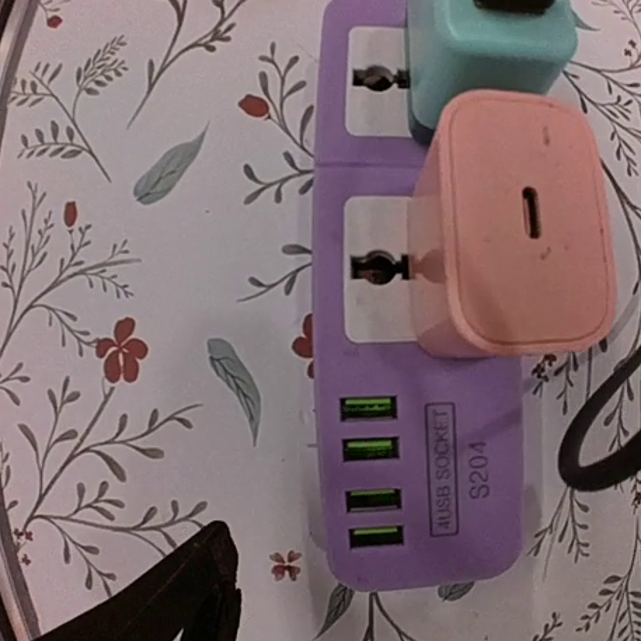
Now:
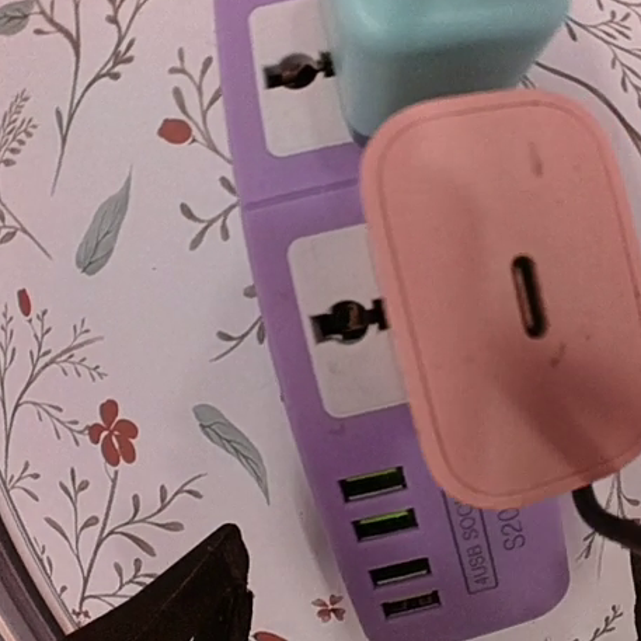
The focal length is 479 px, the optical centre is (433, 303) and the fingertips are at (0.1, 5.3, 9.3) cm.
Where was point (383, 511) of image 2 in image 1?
[371, 435]
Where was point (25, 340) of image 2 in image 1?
[60, 247]
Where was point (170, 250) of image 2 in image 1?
[226, 200]
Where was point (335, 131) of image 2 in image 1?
[398, 126]
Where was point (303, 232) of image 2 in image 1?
[359, 192]
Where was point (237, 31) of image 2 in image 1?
[338, 38]
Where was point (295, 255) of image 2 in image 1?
[349, 208]
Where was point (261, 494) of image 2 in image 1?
[250, 434]
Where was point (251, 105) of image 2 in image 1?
[339, 93]
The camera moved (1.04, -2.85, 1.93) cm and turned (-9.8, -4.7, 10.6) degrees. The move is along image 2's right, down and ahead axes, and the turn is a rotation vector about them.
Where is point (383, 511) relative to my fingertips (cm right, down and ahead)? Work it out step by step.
Same point in image 1: (371, 435)
Lens distortion: significant, but it mostly cancels in the depth
Without the rotation = (371, 435) rotated by (9.8, 4.7, -10.6) degrees = (429, 355)
Disparity in y = 355 − 511 = -156 px
Pixels from centre = 355 − 303 = 52 px
Depth = (focal length × move down − pixels from centre × move ahead) / disparity = (479 × (-2.85) − 52 × 1.93) / (-156) = (-1365.15 − 100.36) / (-156) = -1465.51 / (-156) = 9.4 cm
Right of the camera ≈ -1.1 cm
Down from the camera ≈ 4.4 cm
Offset = (right, down, depth) − fingertips = (-1.1, 4.4, 9.4) − (0.1, 5.3, 9.3) = (-1.2, -0.9, 0.1) cm
Between the fingers? yes
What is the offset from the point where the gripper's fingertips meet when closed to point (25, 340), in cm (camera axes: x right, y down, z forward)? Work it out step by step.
Same point in image 1: (60, 247)
Lens distortion: too large to triangulate
Estimated depth ≈ 10.7 cm
Right of the camera ≈ -12.2 cm
Down from the camera ≈ 1.1 cm
Offset = (right, down, depth) − fingertips = (-12.2, 1.1, 10.7) − (0.1, 5.3, 9.3) = (-12.3, -4.2, 1.4) cm
Between the fingers? no
